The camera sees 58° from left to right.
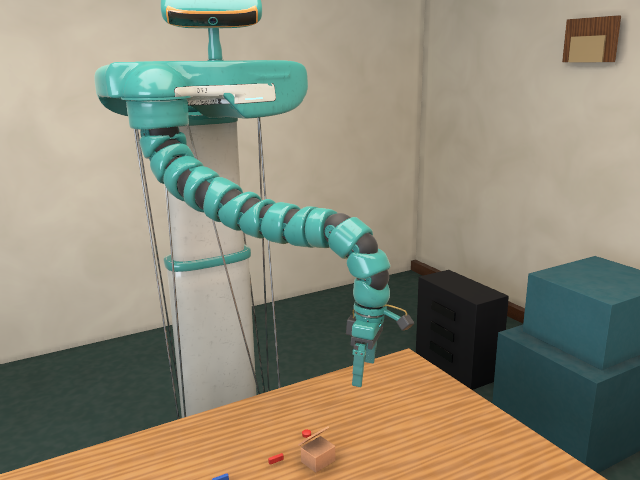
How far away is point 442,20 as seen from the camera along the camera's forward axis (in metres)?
3.961

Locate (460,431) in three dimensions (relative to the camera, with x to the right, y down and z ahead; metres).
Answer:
(0.337, 0.459, 1.380)

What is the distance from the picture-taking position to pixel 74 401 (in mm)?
2921

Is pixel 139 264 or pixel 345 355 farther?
pixel 139 264

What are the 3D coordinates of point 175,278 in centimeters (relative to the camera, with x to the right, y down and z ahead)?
(-46.5, 12.4, 185.5)

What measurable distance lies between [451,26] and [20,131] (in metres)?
2.756

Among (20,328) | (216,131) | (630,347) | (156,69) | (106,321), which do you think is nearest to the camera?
(156,69)

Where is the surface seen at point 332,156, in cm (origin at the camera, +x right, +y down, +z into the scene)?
(8.7, -58.4, 403.1)

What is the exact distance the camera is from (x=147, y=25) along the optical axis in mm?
3224

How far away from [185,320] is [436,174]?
2.812 m

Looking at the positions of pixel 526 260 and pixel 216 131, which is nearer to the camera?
pixel 216 131

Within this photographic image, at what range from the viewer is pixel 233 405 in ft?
4.917

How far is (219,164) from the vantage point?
1812 millimetres

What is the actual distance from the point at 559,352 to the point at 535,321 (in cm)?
17.1

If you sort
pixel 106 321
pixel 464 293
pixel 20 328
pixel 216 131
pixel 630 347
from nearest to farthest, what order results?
pixel 216 131
pixel 630 347
pixel 464 293
pixel 20 328
pixel 106 321

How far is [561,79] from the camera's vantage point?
3219mm

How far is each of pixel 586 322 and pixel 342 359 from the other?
4.618 ft

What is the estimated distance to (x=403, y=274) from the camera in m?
4.565

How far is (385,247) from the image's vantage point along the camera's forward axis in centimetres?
447.3

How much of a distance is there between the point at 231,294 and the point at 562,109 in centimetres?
230.3

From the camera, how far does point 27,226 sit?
318.3 cm

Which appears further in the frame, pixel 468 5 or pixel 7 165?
pixel 468 5

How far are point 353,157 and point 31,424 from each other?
2.579 metres
